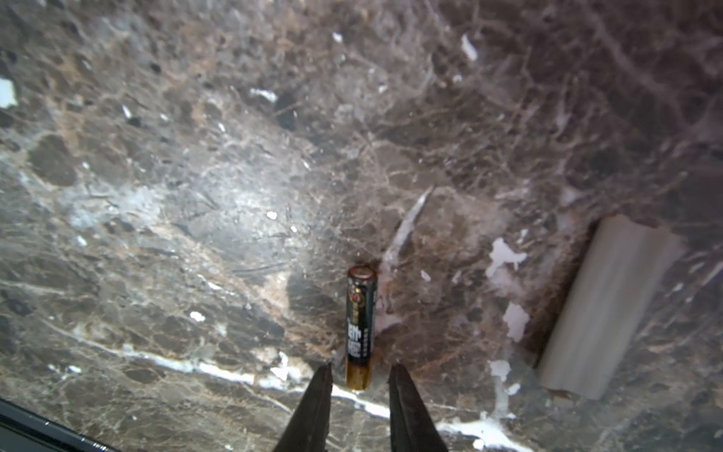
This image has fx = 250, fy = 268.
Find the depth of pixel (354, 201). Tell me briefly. Maybe 8.2 cm.
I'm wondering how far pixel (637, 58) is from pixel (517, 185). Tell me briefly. 3.9 cm or so.
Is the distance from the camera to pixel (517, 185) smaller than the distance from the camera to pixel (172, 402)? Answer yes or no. yes
